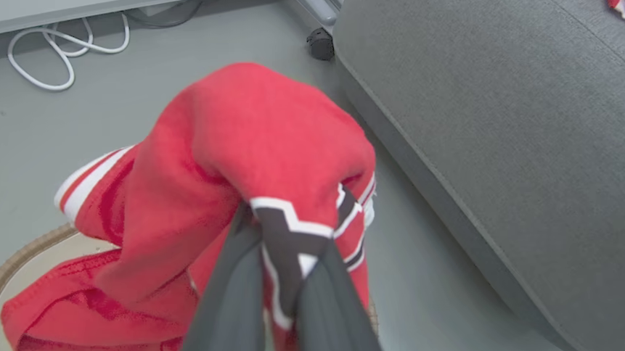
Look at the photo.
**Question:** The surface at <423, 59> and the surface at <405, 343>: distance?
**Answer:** 353 millimeters

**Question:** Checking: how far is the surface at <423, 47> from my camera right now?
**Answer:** 408 millimeters

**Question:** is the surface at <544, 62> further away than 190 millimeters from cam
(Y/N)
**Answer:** Y

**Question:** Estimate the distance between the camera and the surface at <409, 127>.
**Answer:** 467 millimeters

